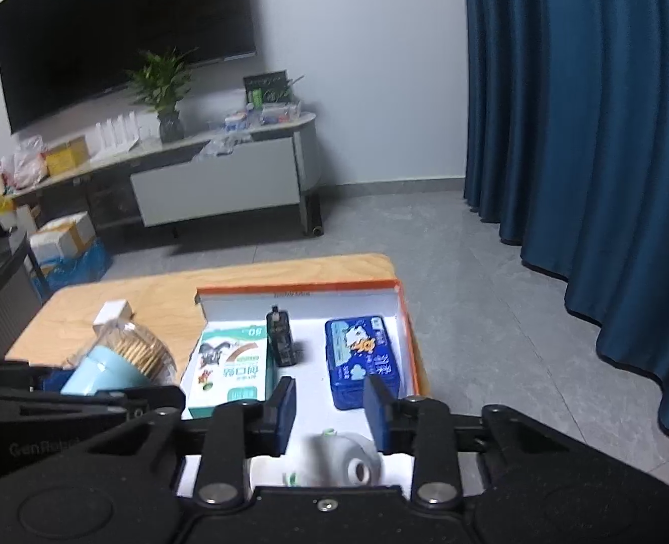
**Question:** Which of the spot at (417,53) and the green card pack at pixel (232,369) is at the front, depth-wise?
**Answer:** The green card pack at pixel (232,369).

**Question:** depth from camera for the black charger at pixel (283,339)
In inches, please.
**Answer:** 13.3 inches.

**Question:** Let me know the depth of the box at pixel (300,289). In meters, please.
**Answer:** 0.397 meters.

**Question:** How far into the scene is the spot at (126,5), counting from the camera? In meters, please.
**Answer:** 1.117 meters.

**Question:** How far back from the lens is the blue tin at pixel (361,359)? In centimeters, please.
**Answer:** 31.1 centimeters.

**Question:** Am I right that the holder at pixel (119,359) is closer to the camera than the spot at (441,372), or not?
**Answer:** Yes.

